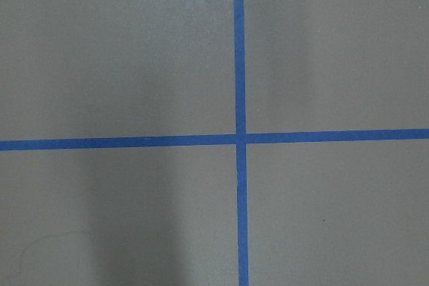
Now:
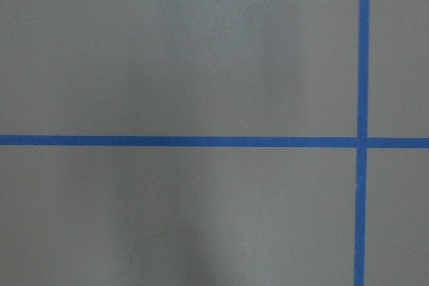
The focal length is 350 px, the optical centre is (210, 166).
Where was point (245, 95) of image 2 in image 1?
[125, 96]
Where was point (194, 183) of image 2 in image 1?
[79, 185]
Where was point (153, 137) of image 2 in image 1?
[37, 140]
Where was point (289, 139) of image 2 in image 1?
[170, 138]
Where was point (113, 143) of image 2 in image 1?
out of view
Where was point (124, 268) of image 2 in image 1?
[14, 270]
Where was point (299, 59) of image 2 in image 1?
[176, 59]
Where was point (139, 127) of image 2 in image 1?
[22, 131]
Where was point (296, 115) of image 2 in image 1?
[176, 114]
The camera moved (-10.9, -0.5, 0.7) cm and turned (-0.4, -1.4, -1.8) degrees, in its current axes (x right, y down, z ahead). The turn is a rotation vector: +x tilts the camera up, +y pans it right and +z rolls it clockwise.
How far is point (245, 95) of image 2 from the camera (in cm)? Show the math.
Match in image 1: (125, 96)
Lens distortion: small
Without the rotation = (125, 96) rotated by (0.4, 1.4, 1.8) degrees = (136, 91)
Disparity in x = 136 - 245 = -109 px
Pixels from centre = 136 - 210 = -74 px
Depth = (focal length × move right - pixels from centre × move ahead) / disparity = (350 × (-10.9) - (-74) × 0.7) / (-109) = (-3815 - (-51.8)) / (-109) = -3763.2 / (-109) = 34.5 cm
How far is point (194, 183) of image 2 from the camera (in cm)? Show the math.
Match in image 1: (79, 185)
Lens distortion: small
Without the rotation = (79, 185) rotated by (0.4, 1.4, 1.8) degrees = (88, 178)
Disparity in x = 88 - 194 = -106 px
Pixels from centre = 88 - 210 = -122 px
Depth = (focal length × move right - pixels from centre × move ahead) / disparity = (350 × (-10.9) - (-122) × 0.7) / (-106) = (-3815 - (-85.4)) / (-106) = -3729.6 / (-106) = 35.2 cm
